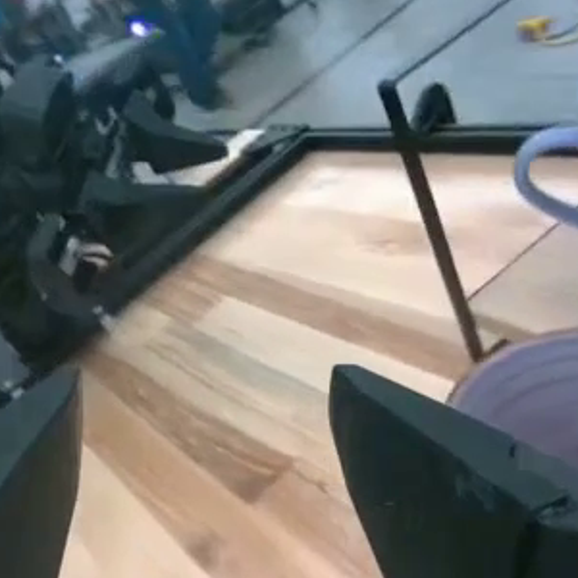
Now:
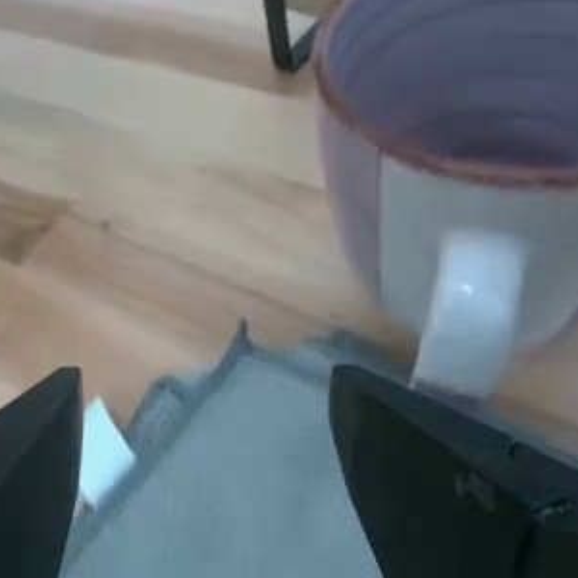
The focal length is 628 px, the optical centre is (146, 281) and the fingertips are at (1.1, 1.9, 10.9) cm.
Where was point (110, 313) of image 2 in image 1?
[316, 560]
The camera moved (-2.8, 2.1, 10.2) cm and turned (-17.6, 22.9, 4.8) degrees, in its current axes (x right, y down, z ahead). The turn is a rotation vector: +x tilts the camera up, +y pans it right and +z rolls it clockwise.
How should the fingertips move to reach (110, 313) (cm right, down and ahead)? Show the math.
Match in image 1: (316, 560)
Lens distortion: too large to triangulate
Depth ≈ 24.7 cm
Right of the camera = (x - centre x) * depth / focal length = (110 - 146) * 24.7 / 628 = -1.4 cm
Down from the camera = (y - centre y) * depth / focal length = (313 - 281) * 24.7 / 628 = 1.3 cm
From the fingertips = (right, down, depth) - fingertips = (-1.4, 1.3, 24.7) - (1.1, 1.9, 10.9) = (-2.5, -0.6, 13.8) cm
Between the fingers? no
